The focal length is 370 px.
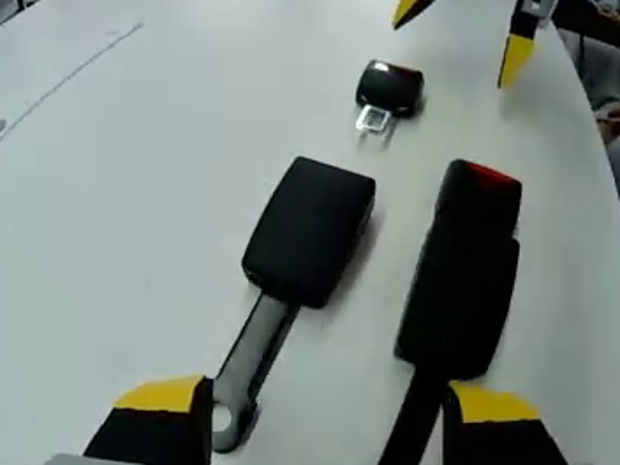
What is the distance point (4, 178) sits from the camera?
0.24 meters

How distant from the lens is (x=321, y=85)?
303 millimetres

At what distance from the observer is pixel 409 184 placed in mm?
238

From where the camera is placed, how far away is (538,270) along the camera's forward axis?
200 mm

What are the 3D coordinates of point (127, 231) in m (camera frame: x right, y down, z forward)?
(-0.115, 0.001, 0.215)

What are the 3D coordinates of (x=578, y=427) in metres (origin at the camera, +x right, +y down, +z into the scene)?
(0.143, 0.110, 0.143)

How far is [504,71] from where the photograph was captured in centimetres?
27.1

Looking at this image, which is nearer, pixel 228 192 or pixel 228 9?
pixel 228 192

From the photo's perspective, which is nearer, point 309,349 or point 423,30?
point 309,349

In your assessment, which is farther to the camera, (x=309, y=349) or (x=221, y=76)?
(x=221, y=76)

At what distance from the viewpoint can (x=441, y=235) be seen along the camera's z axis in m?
0.18

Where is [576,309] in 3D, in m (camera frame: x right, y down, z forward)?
(0.163, 0.051, 0.184)

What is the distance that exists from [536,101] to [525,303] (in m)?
0.24

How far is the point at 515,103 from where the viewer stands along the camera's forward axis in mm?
304

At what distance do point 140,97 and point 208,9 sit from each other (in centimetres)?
21.0

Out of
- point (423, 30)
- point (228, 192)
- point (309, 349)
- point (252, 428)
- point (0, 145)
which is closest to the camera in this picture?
point (252, 428)

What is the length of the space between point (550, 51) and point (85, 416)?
616 mm

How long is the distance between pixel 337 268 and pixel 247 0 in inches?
16.66

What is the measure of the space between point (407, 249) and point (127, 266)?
0.16 m

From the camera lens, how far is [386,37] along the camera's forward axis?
0.36 meters

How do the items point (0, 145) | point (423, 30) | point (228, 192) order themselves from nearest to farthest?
point (228, 192)
point (0, 145)
point (423, 30)

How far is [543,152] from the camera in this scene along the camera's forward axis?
0.866ft

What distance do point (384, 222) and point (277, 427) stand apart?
0.13 metres
